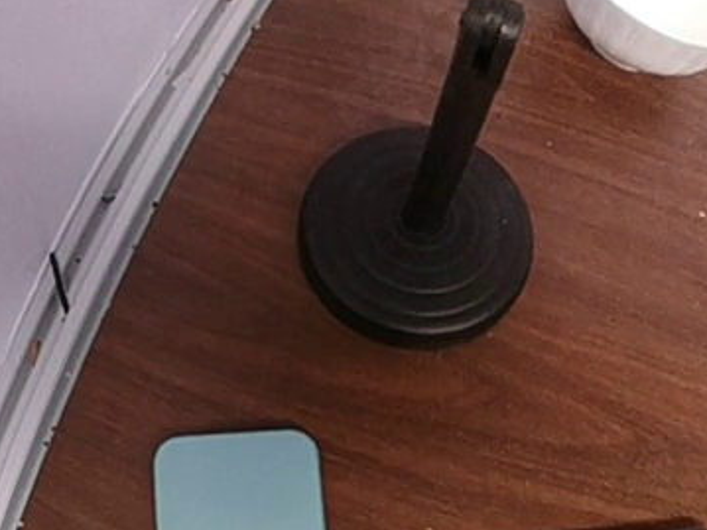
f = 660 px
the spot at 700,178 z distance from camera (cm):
35.1
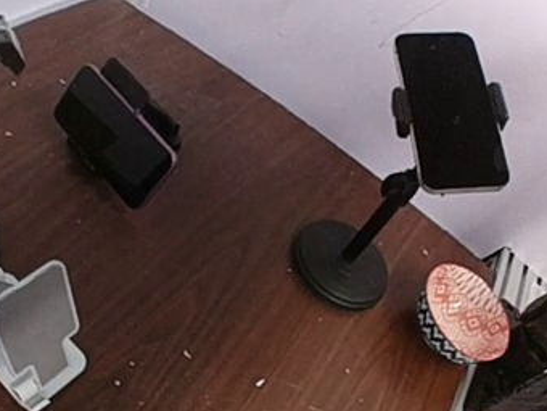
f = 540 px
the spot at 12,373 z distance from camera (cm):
32.8
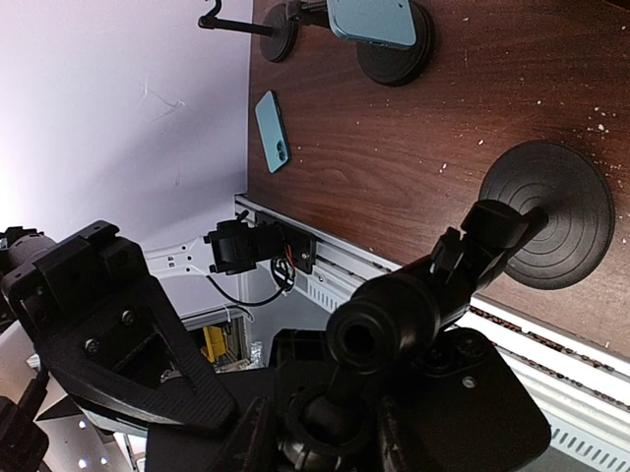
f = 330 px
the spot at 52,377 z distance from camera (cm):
11.8
